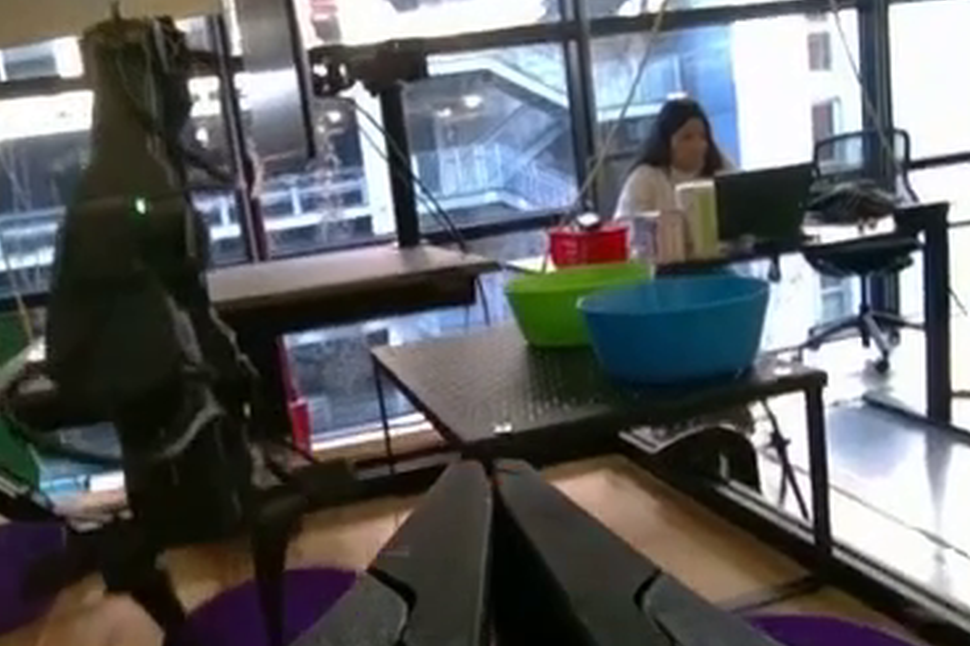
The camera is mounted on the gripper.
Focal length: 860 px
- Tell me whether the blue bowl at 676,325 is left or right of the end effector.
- right
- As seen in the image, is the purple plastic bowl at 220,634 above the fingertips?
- no
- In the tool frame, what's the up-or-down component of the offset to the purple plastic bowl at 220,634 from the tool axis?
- 10.4 inches down
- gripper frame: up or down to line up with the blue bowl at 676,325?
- down
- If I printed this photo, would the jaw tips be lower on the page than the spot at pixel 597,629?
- no
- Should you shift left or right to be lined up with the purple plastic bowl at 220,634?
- left
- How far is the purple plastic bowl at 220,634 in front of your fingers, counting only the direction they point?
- 11.9 inches
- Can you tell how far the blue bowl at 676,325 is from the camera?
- 19.3 inches
